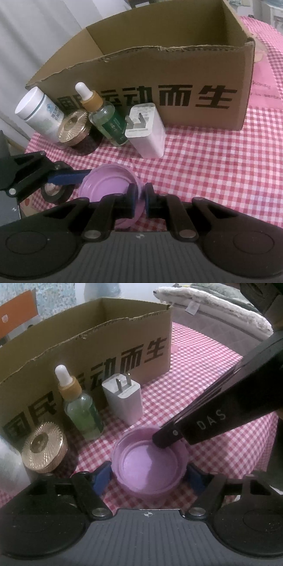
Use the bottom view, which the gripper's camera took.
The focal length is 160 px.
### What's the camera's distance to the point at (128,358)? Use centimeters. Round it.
18 centimeters

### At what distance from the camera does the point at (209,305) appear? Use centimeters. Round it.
44 centimeters

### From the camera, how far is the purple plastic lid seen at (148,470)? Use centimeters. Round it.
14 centimeters

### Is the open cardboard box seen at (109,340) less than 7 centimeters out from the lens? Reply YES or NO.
NO

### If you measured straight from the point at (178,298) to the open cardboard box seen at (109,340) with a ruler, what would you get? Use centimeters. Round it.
60 centimeters

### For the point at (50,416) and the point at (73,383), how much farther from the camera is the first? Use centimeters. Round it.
3 centimeters

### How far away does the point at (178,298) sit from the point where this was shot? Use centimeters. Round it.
52 centimeters

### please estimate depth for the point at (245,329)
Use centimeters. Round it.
39 centimeters

